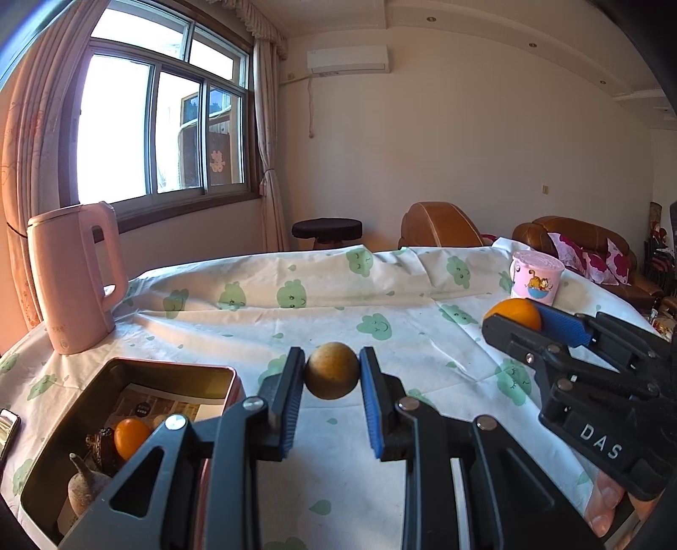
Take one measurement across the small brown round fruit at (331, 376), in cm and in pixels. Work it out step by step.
Physical size ≈ 2.5 cm
Edge pixels: (331, 342), (331, 399)
Size in pixels = 399 − 342 = 57 px
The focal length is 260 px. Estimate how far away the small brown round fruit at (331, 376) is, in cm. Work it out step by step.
Distance from the camera = focal length × physical size / size in pixels = 260 × 2.5 / 57 = 11.4 cm
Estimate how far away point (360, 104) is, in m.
2.015
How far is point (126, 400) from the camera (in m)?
0.183
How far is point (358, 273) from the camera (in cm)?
40.5
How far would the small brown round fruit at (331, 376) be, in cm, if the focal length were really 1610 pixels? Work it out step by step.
Distance from the camera = focal length × physical size / size in pixels = 1610 × 2.5 / 57 = 70.6 cm
